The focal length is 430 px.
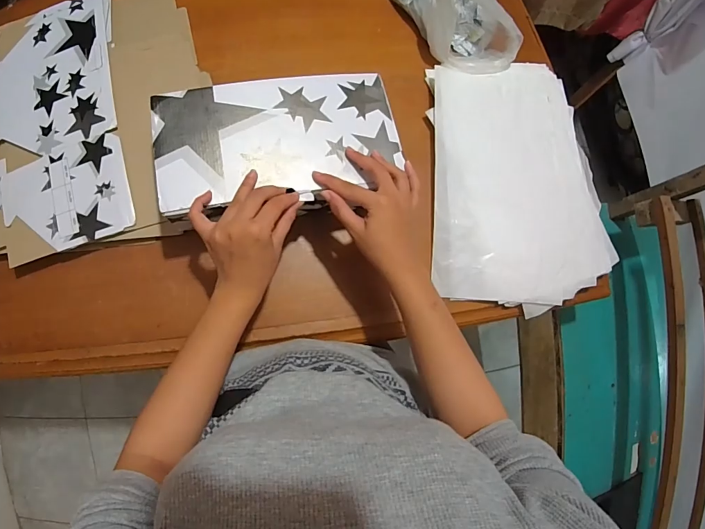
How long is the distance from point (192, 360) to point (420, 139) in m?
0.43

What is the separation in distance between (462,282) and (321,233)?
205mm

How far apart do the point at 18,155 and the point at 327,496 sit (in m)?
0.60

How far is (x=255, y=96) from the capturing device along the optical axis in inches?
17.95

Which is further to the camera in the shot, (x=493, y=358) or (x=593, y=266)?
(x=493, y=358)

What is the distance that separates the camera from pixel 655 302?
83.9 centimetres

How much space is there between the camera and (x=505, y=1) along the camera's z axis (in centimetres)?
69.1

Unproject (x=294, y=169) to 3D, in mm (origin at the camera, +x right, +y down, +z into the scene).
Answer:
(-63, -105, 461)

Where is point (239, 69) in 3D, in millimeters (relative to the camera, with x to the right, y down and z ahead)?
(-157, -289, 567)

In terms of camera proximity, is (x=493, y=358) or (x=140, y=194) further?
(x=493, y=358)

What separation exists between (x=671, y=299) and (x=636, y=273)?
0.845ft

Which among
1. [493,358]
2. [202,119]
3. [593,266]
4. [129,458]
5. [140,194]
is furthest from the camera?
[493,358]

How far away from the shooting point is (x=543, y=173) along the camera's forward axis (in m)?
0.62

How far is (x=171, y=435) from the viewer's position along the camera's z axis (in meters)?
0.34

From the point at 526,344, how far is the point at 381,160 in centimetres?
89.8

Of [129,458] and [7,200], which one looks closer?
[129,458]

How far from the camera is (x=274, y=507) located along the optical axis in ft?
0.68

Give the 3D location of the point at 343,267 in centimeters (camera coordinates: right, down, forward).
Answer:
(-1.2, 0.4, 56.5)

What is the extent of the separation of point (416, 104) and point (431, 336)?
36.4 cm

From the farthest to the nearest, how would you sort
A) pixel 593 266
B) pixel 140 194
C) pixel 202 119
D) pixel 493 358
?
1. pixel 493 358
2. pixel 593 266
3. pixel 140 194
4. pixel 202 119

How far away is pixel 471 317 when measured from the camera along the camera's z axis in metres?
0.59

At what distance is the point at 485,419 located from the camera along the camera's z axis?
38.7cm

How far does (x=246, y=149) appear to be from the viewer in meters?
0.45
